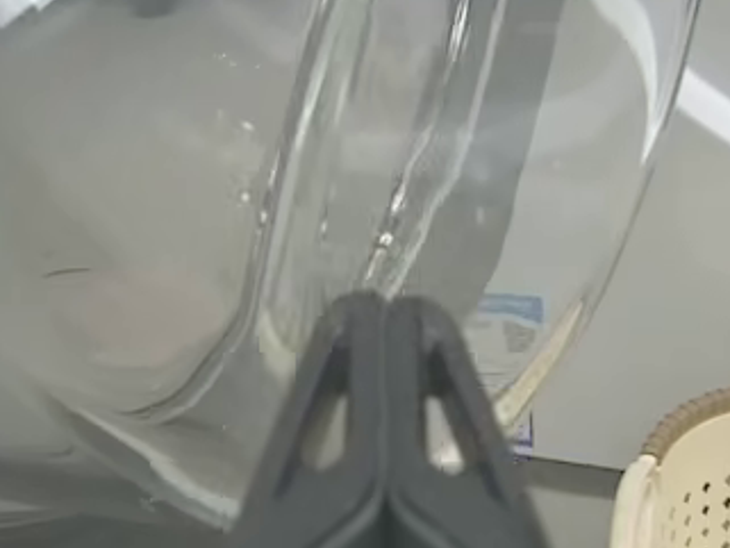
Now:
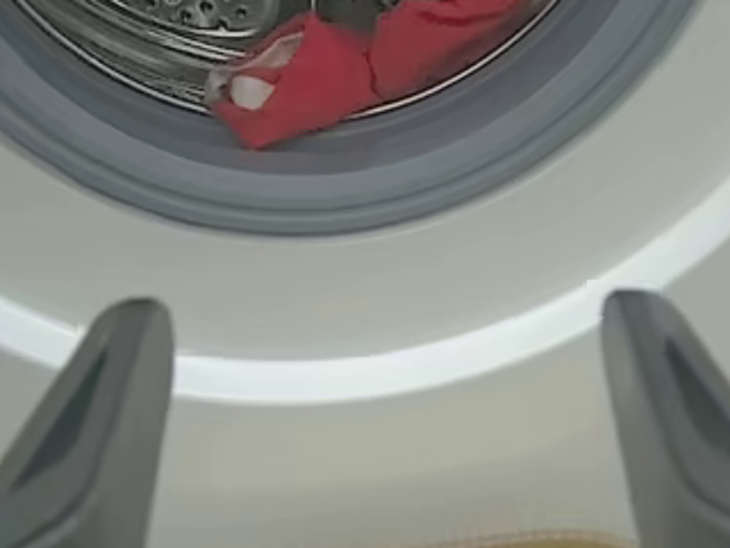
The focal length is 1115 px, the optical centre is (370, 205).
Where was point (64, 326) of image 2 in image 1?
[719, 91]
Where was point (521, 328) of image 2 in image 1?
out of view
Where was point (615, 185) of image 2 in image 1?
out of view
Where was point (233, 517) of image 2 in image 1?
out of view
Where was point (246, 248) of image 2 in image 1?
out of view
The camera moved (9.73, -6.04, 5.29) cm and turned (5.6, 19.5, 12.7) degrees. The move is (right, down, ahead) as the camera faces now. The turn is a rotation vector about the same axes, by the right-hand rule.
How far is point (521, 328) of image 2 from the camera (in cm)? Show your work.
In image 1: out of view, so can't triangulate
Depth: about 46.1 cm
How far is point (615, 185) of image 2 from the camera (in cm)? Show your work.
In image 1: out of view, so can't triangulate
Depth: about 43.5 cm
